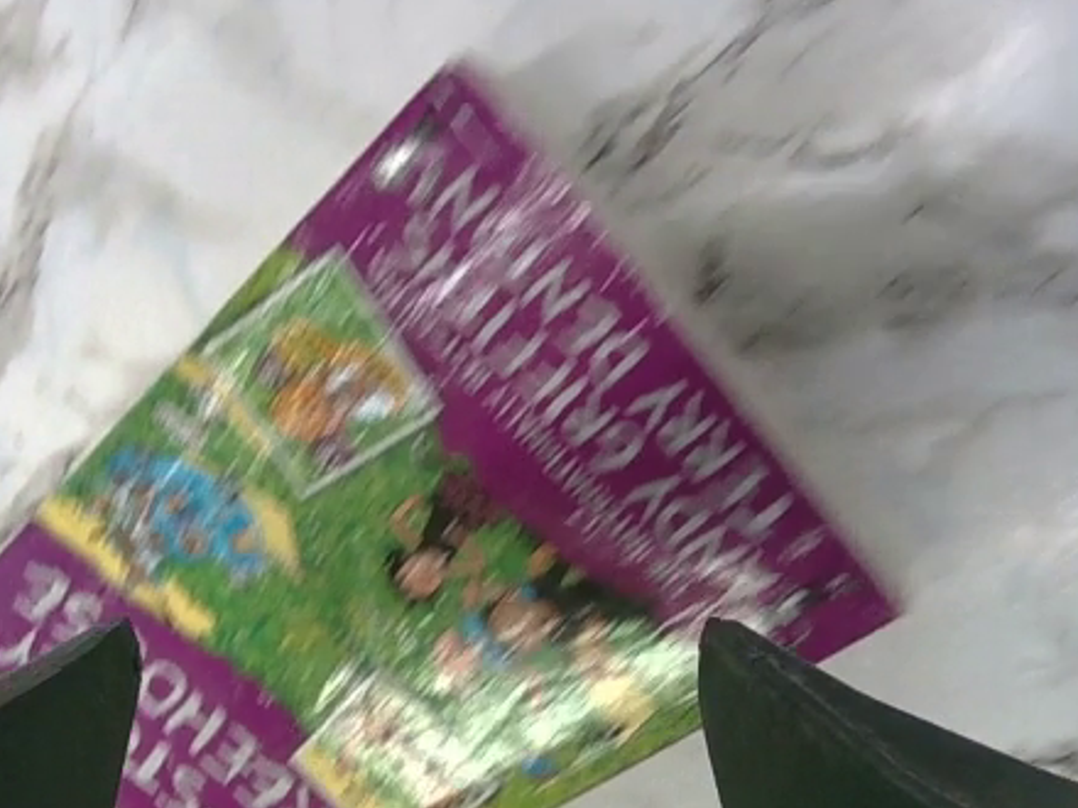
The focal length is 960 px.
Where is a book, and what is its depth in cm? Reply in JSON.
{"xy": [420, 532], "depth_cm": 20.2}
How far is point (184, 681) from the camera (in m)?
0.238
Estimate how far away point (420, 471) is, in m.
0.198
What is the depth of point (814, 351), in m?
0.189
